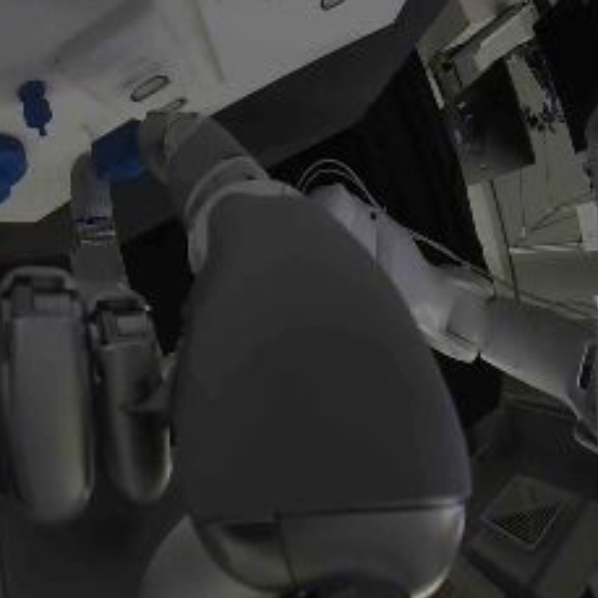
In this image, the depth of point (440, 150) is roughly 137.4 cm.
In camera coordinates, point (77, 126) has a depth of 17.9 cm.
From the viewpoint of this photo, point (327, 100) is 43.8 cm away.
